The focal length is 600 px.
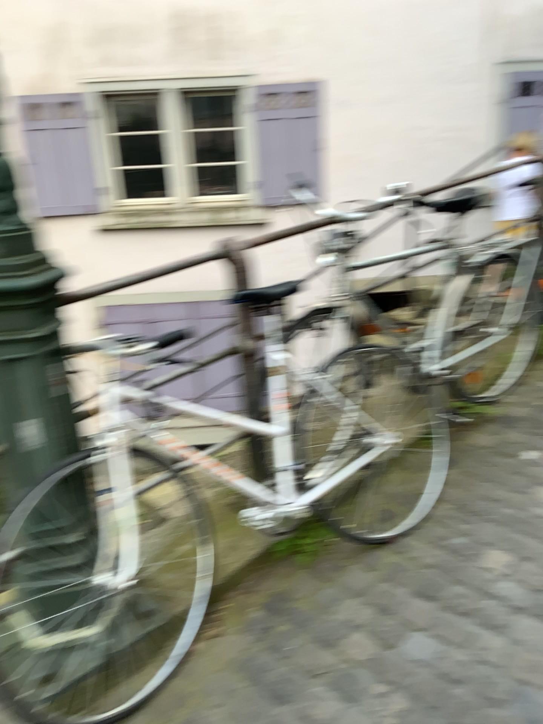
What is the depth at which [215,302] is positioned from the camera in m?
1.60

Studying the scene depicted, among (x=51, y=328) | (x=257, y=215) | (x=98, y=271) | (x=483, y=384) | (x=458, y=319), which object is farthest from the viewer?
(x=483, y=384)

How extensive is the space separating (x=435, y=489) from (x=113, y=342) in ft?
4.59

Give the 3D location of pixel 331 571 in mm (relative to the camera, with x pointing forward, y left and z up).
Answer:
(1923, -187, -678)

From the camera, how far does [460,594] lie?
180 centimetres

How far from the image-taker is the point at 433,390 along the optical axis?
9.32ft

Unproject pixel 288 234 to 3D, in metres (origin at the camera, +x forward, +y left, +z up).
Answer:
(1.99, -0.05, 0.41)

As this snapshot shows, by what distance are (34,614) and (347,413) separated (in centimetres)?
108

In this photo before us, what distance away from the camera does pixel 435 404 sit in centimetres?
280

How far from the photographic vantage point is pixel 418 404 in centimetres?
281

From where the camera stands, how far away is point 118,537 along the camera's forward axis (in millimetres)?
1569

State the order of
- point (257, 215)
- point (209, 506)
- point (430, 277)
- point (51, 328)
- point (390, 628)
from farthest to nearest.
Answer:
point (430, 277), point (209, 506), point (257, 215), point (390, 628), point (51, 328)

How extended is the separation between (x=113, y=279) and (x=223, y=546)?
3.13 feet

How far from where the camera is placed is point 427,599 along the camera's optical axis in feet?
5.87

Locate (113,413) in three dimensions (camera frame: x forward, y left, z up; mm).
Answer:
(1547, 411, -137)

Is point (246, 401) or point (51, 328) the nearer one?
point (51, 328)

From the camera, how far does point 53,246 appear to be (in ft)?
4.91

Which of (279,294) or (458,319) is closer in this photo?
(279,294)

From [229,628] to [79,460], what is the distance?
0.68 metres

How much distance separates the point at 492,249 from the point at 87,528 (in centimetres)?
210

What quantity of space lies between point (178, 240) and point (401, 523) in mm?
1218

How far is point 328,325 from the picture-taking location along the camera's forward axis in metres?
2.17

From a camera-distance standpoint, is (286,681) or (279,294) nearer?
(286,681)
